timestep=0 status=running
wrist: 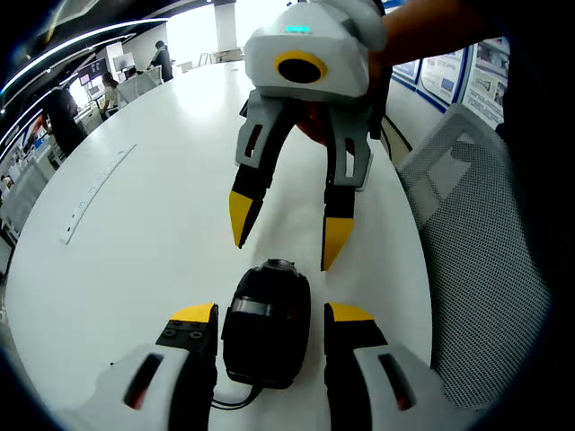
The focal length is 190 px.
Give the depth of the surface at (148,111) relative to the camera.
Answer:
around 50.0 cm
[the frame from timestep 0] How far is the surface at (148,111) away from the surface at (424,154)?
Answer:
around 83.8 cm
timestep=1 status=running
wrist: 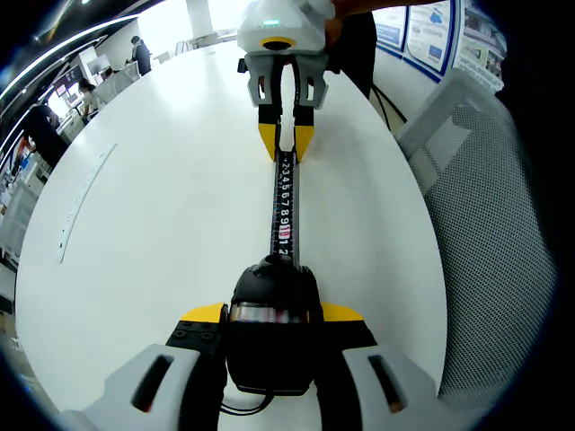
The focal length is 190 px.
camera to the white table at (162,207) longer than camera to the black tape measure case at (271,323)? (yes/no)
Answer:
yes
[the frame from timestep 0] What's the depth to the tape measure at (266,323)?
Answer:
around 8.1 cm
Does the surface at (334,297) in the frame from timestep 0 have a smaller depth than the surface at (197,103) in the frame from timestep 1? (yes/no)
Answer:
yes
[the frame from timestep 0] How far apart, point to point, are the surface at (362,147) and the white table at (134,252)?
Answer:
around 26.5 cm
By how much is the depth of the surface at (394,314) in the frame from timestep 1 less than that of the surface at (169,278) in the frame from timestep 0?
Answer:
3.5 cm
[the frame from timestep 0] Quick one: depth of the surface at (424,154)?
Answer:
around 23.3 cm
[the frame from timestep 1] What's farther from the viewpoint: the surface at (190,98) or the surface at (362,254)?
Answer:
the surface at (190,98)
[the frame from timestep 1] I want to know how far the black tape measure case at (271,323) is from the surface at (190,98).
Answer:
around 48.7 cm
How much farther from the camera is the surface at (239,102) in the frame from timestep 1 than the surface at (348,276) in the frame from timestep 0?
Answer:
13.6 cm
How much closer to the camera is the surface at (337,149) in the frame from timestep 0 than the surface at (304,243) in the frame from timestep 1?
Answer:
5.2 cm
